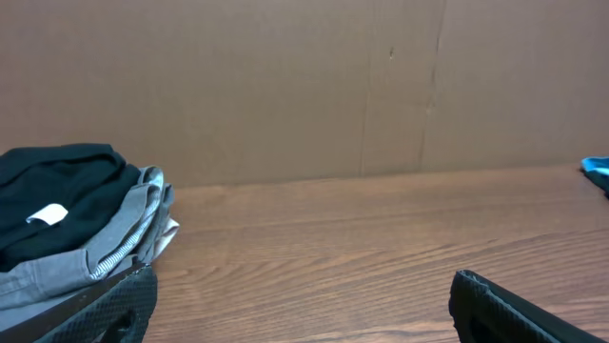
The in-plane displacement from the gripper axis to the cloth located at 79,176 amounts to 27 centimetres left and 9 centimetres down.
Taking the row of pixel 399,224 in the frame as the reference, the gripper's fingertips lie below it.
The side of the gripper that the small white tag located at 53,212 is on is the left.
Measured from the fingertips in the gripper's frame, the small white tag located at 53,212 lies 27 centimetres left, 11 centimetres down and 21 centimetres forward.
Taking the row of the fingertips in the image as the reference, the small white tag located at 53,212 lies above it.
